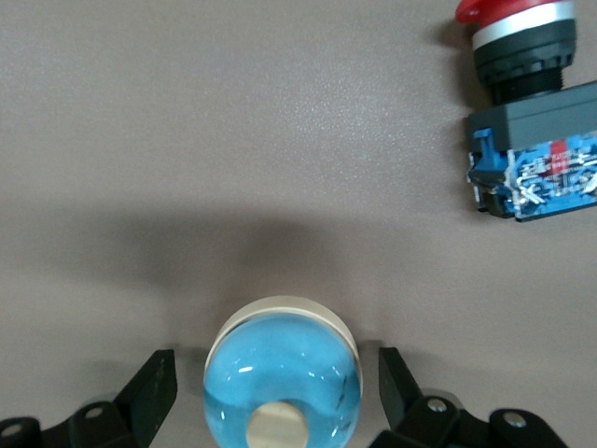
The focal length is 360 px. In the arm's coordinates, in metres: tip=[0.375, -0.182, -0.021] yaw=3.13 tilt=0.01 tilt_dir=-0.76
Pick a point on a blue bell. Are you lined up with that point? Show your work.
Blue bell: pixel (283, 368)
Where the gripper would land: (276, 356)
Offset right in the picture ≈ 0.005 m
Offset up in the picture ≈ 0.016 m, after correcting for the viewing angle (in raw pixels, the point is below the landing spot)
Picture right, in the arm's axes = (cos(yaw), sin(yaw)) = (cos(3.13), sin(3.13)) = (-1.000, 0.012)
Picture up, in the arm's axes = (-sin(yaw), cos(yaw)) = (-0.012, -1.000)
Move = offset right * picture right + offset up * picture up = 0.005 * (-1.000, 0.012) + 0.016 * (-0.012, -1.000) = (-0.005, -0.016) m
New position = tip + move = (0.375, -0.182) + (-0.005, -0.016) = (0.370, -0.198) m
Length of the move = sqrt((-0.005)^2 + (-0.016)^2) = 0.017 m
Lined up (within 0.02 m)? 0.017 < 0.02, so yes
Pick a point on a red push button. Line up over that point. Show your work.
Red push button: pixel (532, 120)
Where the gripper would land: (276, 356)
Offset right in the picture ≈ 0.085 m
Offset up in the picture ≈ 0.097 m
Picture right, in the arm's axes = (cos(yaw), sin(yaw)) = (cos(3.13), sin(3.13)) = (-1.000, 0.012)
Picture up, in the arm's axes = (-sin(yaw), cos(yaw)) = (-0.012, -1.000)
Move = offset right * picture right + offset up * picture up = 0.085 * (-1.000, 0.012) + 0.097 * (-0.012, -1.000) = (-0.086, -0.096) m
New position = tip + move = (0.375, -0.182) + (-0.086, -0.096) = (0.289, -0.278) m
Length of the move = sqrt((-0.086)^2 + (-0.096)^2) = 0.129 m
Lined up already (within 0.02 m)? 0.129 >= 0.02, so no
